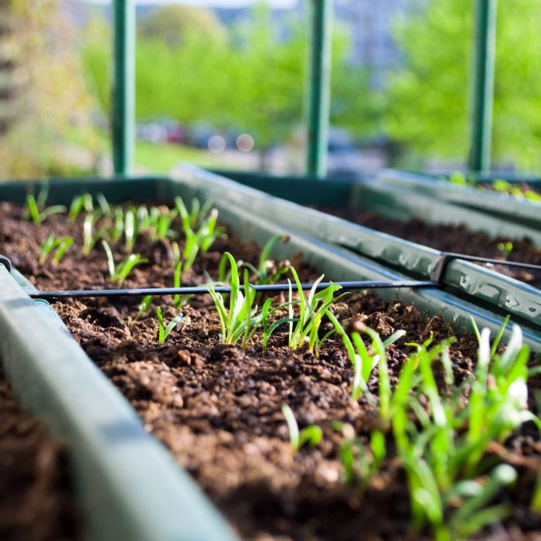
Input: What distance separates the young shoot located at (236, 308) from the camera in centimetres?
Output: 49 centimeters.
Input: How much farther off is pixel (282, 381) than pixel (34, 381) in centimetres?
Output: 6 centimeters.
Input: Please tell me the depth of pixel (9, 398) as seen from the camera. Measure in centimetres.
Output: 41 centimeters.
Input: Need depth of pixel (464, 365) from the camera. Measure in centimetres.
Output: 47 centimeters.
